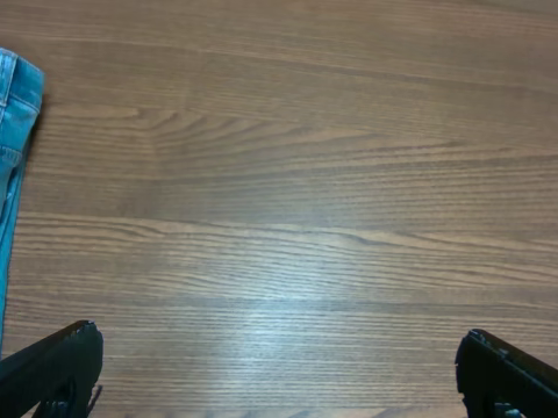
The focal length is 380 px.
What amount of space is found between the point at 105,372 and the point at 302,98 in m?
0.336

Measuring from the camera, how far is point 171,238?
0.348m

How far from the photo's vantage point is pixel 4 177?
0.309 m

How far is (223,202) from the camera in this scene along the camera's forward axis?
1.216ft

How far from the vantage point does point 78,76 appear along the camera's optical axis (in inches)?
15.66

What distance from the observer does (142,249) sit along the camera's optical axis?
13.39 inches

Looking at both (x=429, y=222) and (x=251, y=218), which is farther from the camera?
(x=429, y=222)

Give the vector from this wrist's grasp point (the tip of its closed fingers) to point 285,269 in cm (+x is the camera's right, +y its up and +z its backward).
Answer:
(0.6, -2.3, -26.1)

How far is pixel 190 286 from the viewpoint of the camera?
0.335 m

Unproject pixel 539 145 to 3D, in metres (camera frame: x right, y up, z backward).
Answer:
(0.331, 0.080, -0.472)

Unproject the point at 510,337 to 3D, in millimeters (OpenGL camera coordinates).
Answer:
(230, -127, -368)

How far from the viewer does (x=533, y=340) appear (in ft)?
1.215

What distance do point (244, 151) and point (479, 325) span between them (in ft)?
0.962

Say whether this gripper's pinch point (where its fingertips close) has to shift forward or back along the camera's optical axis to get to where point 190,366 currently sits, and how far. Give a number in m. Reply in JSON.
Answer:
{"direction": "forward", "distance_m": 0.216}

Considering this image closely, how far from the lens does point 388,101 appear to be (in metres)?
0.457

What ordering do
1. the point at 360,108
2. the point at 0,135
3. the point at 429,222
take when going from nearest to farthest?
1. the point at 0,135
2. the point at 429,222
3. the point at 360,108

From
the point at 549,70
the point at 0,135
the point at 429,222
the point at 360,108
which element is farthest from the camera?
the point at 549,70

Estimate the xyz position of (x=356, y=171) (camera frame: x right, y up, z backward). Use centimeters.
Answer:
(8.4, 4.1, -41.0)

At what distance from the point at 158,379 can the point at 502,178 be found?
42.4 cm

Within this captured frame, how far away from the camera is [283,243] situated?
0.365 m

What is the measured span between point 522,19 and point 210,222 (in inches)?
22.34

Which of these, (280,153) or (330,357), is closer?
(330,357)

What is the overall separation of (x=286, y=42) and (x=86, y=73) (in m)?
0.232

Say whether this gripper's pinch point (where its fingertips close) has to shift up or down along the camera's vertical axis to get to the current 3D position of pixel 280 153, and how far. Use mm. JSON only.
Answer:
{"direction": "up", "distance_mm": 93}

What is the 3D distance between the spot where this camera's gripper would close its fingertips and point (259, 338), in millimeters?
247

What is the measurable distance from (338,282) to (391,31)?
0.354 metres

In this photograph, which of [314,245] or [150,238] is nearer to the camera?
[150,238]
